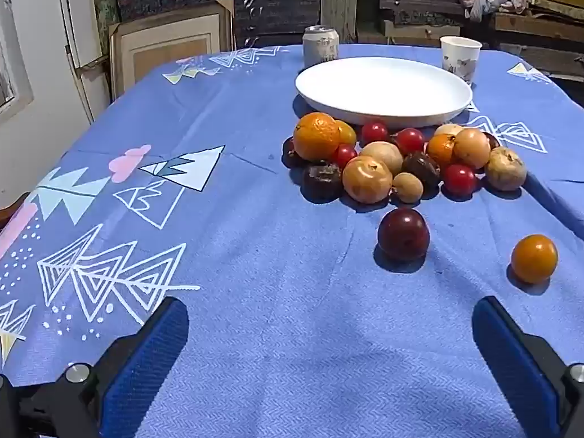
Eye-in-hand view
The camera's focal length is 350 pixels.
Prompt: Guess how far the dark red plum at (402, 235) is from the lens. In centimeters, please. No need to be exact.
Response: About 25cm

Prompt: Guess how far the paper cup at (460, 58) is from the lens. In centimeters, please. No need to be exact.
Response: About 51cm

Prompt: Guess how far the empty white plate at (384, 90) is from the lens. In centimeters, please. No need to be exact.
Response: About 52cm

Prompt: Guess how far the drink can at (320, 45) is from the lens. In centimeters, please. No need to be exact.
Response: About 55cm

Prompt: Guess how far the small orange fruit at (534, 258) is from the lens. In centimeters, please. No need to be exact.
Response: About 23cm

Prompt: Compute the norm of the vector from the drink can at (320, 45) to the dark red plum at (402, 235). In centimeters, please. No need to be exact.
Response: About 43cm

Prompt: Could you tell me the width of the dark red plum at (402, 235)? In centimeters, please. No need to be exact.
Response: About 4cm

